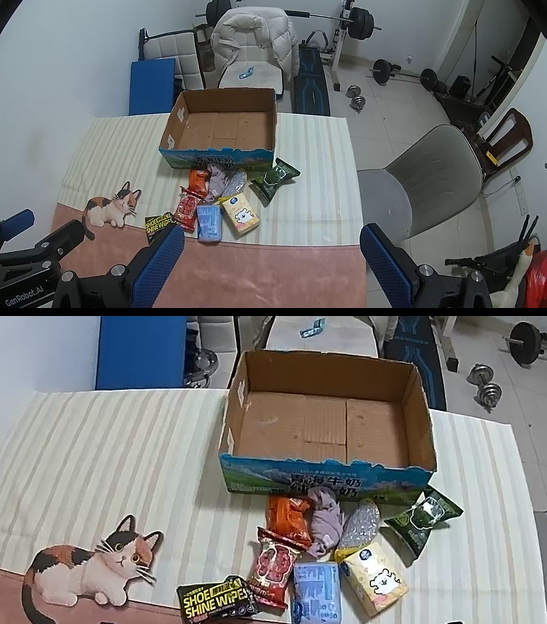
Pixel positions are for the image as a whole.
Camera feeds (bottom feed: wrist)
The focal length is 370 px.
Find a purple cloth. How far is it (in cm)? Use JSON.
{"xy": [327, 522], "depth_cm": 58.9}
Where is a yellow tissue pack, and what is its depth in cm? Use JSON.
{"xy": [374, 580], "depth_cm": 54.4}
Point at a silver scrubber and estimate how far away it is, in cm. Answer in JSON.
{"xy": [361, 522], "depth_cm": 59.0}
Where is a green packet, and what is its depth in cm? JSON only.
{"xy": [423, 520], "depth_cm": 60.4}
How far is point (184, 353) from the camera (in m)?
1.098
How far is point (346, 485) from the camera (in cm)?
59.3
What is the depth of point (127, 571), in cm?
57.1
